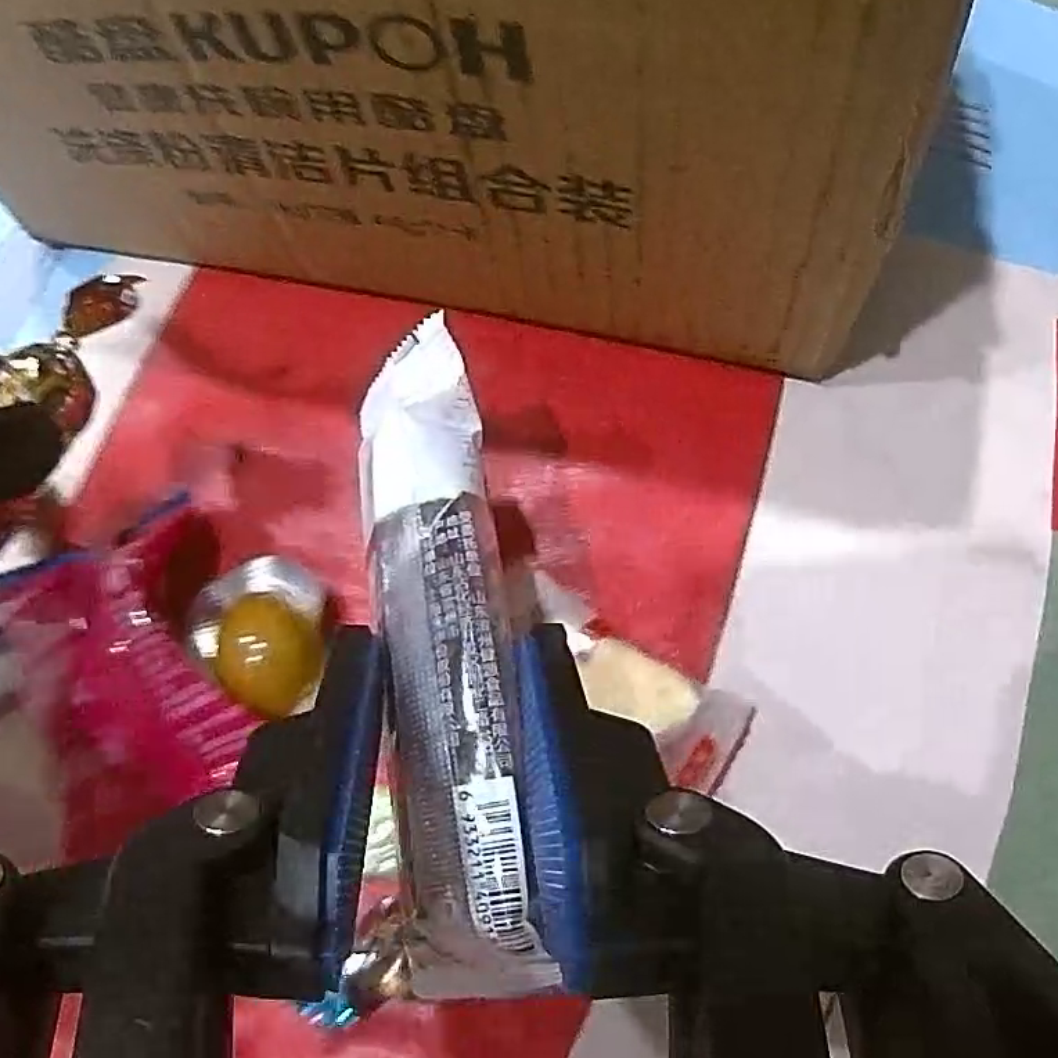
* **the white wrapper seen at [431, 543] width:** 1.7 cm.
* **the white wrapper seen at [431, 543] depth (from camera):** 12.3 cm.
